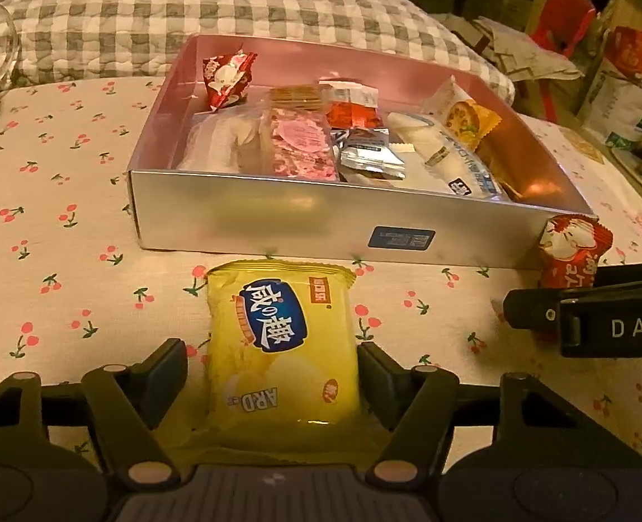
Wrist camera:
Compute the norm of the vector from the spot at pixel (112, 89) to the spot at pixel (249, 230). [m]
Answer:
0.217 meters
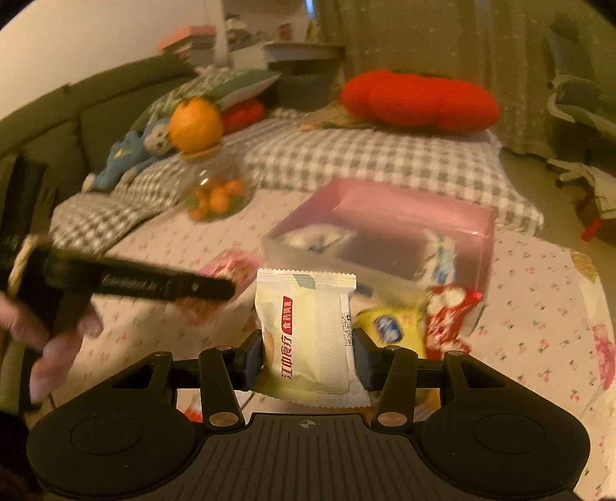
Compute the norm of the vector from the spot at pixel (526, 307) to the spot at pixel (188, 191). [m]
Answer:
0.554 meters
